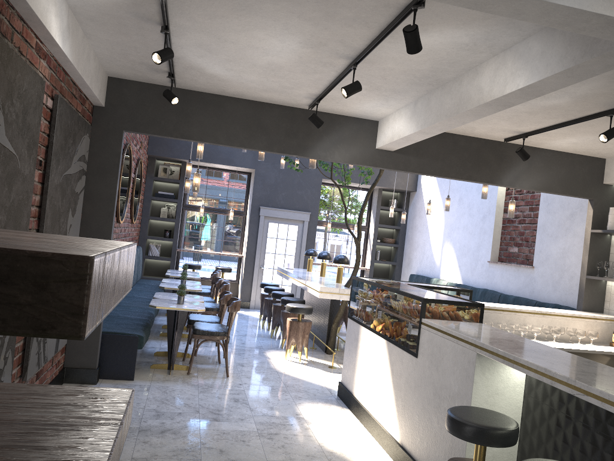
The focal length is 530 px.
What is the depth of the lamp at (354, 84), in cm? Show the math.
Edges: (356, 67), (341, 93)
Real size ~ 22.2 cm
Size in the image = sqrt((356 - 341)**2 + (93 - 67)**2) = 30 px
Distance = focal length * real size / size in the image = 530 * 22.2 / 30 = 392.2 cm
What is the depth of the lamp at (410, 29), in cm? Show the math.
Edges: (413, 8), (419, 52)
Real size ~ 23.7 cm
Size in the image = sqrt((419 - 413)**2 + (52 - 8)**2) = 44 px
Distance = focal length * real size / size in the image = 530 * 23.7 / 44 = 285.5 cm
